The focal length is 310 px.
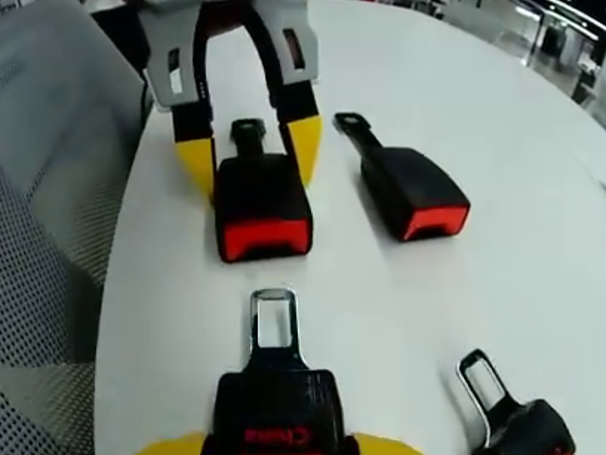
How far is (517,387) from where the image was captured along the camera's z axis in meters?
0.136

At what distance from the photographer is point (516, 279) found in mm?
188

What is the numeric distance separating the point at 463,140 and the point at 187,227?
29.5cm

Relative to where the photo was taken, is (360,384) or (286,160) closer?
(360,384)

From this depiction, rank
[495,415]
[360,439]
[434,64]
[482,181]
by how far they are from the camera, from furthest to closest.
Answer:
[434,64]
[482,181]
[495,415]
[360,439]

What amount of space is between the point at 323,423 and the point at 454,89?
1.664ft

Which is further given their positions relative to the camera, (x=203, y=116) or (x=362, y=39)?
(x=362, y=39)

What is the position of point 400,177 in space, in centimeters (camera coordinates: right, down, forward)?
(6.2, -3.3, 19.3)

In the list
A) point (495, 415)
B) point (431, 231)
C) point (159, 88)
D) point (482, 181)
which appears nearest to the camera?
point (495, 415)

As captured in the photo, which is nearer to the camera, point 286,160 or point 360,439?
point 360,439

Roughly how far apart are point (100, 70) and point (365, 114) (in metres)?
0.292

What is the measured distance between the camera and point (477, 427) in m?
0.121

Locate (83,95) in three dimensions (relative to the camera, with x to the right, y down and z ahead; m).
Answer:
(-0.214, -0.148, 0.245)

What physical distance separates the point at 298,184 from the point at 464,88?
44.7 cm

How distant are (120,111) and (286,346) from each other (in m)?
0.322

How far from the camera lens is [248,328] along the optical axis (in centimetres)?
15.1

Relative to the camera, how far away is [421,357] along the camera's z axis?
0.147 meters

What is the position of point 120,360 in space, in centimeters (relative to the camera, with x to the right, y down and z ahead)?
(-9.3, 6.6, 13.1)

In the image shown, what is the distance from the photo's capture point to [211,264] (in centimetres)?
17.5

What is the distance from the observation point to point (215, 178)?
0.619 ft

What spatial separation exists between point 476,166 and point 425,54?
1.499 ft

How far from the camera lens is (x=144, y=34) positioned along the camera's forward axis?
5.49 inches

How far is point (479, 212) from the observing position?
0.753 ft
